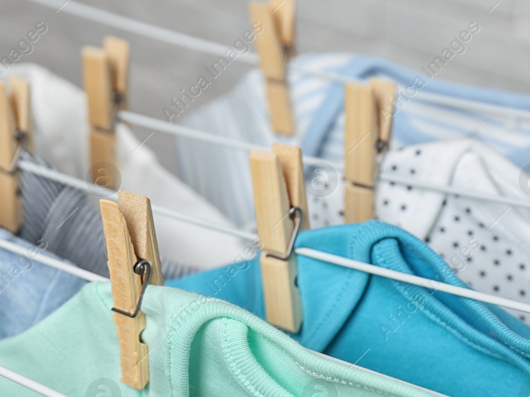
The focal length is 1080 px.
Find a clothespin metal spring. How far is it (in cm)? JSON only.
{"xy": [144, 276], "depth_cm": 36.3}
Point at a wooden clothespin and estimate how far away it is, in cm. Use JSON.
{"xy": [130, 276], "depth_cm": 35.6}
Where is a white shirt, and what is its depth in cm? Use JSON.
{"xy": [55, 132], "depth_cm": 53.4}
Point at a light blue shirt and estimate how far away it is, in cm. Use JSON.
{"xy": [407, 129], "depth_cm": 52.7}
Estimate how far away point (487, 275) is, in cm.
43.5
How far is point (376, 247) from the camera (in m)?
0.380
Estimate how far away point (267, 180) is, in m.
0.371
